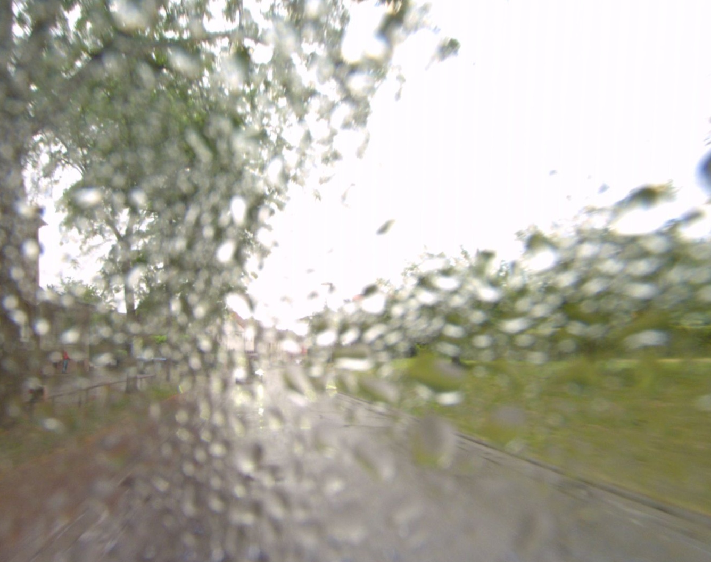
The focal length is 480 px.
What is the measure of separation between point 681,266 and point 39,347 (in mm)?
29525

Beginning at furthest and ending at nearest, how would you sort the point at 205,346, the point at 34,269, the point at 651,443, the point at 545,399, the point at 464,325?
1. the point at 205,346
2. the point at 34,269
3. the point at 464,325
4. the point at 545,399
5. the point at 651,443

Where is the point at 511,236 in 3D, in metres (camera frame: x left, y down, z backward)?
(-4.52, -1.21, -16.82)

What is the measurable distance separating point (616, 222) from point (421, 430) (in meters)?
6.50

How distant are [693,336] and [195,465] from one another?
23.5m

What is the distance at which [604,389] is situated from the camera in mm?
11851

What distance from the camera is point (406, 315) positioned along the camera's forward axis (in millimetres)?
21865

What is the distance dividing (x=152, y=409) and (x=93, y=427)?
4.53m

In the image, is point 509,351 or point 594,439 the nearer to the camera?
point 594,439

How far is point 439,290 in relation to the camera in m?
21.2

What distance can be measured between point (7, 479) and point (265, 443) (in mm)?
4536

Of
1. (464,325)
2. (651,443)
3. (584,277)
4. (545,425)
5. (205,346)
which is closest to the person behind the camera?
(651,443)

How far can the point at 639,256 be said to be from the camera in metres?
13.7

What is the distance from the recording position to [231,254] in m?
19.0

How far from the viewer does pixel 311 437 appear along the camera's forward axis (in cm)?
944

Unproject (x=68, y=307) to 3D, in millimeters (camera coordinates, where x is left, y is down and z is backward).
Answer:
(20402, 1623, -31148)

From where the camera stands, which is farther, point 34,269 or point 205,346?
point 205,346

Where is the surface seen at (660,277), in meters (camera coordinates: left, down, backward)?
(-6.40, 0.10, -12.47)

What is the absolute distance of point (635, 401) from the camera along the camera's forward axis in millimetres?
10498

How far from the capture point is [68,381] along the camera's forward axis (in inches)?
918

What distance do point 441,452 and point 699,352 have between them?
1974 cm

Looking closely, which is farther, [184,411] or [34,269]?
[34,269]

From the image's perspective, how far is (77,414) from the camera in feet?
37.2
